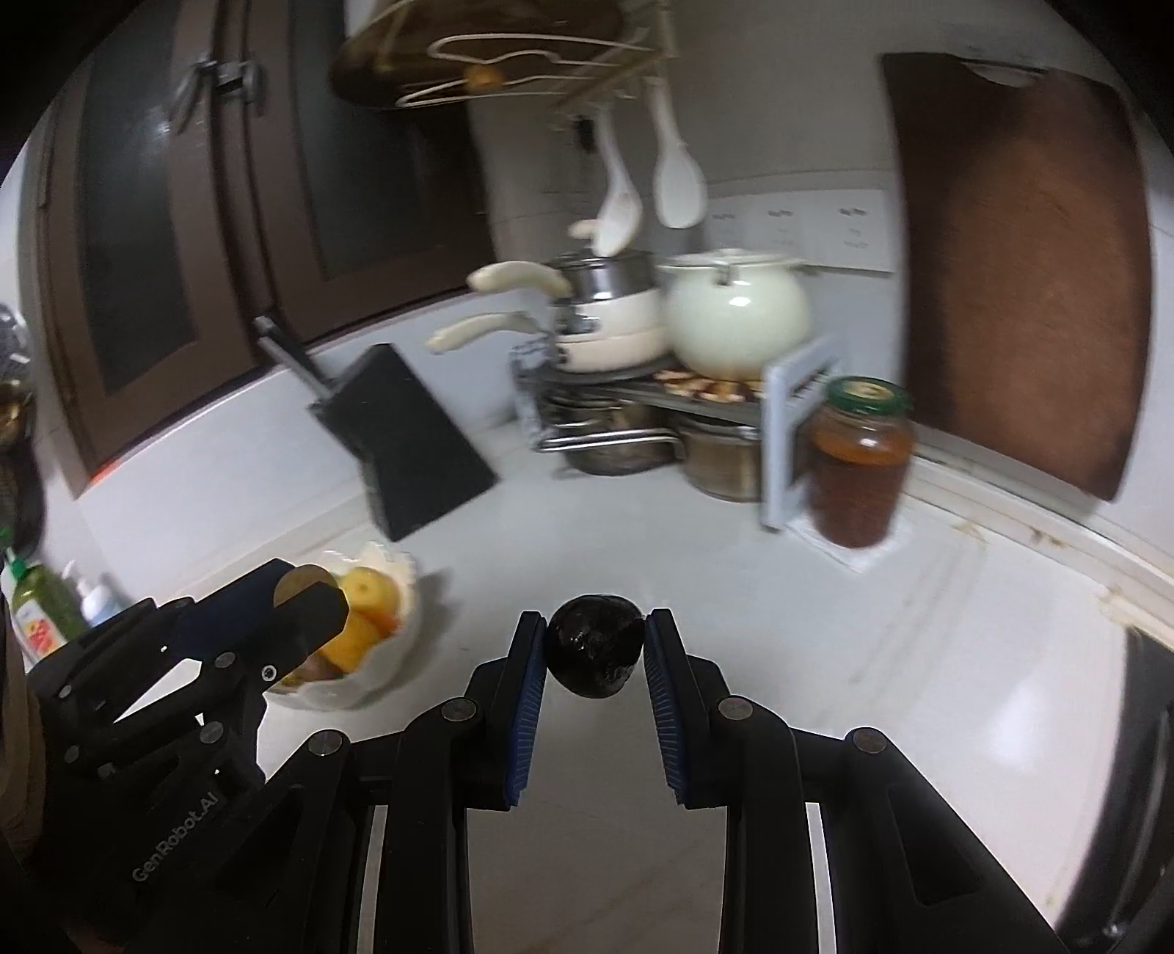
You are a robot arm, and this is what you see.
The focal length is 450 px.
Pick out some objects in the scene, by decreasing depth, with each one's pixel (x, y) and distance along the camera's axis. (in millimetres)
1. stainless steel pot: [595, 436]; 529 mm
2. black knife block: [417, 467]; 523 mm
3. white saucepan: [585, 353]; 511 mm
4. stainless steel pot: [723, 459]; 461 mm
5. white spoon: [618, 219]; 443 mm
6. white spoon: [680, 196]; 392 mm
7. glass jar: [862, 437]; 325 mm
8. white fruit bowl: [384, 660]; 308 mm

